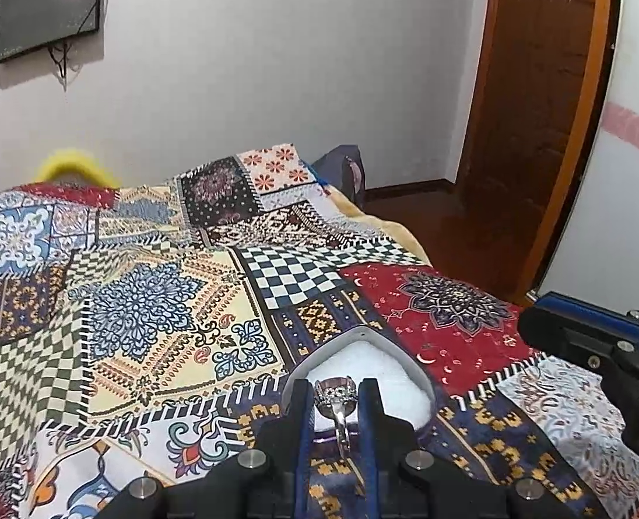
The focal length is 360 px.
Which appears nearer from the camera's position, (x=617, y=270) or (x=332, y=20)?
(x=617, y=270)

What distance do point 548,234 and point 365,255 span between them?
0.910 meters

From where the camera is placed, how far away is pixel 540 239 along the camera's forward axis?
1.086 metres

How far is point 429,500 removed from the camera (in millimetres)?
61

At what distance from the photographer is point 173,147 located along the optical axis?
129.7cm

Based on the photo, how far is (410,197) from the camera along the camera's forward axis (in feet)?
6.954

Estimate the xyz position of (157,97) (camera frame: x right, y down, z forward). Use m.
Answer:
(-0.609, -0.624, 1.158)

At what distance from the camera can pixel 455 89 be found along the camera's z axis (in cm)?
185.8

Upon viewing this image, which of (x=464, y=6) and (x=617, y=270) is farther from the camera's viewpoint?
(x=464, y=6)

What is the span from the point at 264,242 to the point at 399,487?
1.744 feet

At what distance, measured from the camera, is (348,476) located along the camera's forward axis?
0.194m

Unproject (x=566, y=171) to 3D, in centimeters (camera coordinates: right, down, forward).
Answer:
(78.0, -30.9, 92.4)

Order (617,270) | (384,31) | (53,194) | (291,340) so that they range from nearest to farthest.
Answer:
(291,340), (53,194), (617,270), (384,31)

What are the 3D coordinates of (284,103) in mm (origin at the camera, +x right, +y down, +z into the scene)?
(-156, -676, 1441)

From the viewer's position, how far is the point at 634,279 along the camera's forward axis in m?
0.801

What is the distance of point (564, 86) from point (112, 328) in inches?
76.65

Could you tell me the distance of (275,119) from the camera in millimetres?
1465

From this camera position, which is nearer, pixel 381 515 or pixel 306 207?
pixel 381 515

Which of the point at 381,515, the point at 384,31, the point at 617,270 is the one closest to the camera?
the point at 381,515

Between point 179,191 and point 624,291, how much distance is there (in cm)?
130.3

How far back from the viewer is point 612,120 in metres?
0.761

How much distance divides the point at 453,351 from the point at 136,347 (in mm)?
274

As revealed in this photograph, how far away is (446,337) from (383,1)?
1696 millimetres
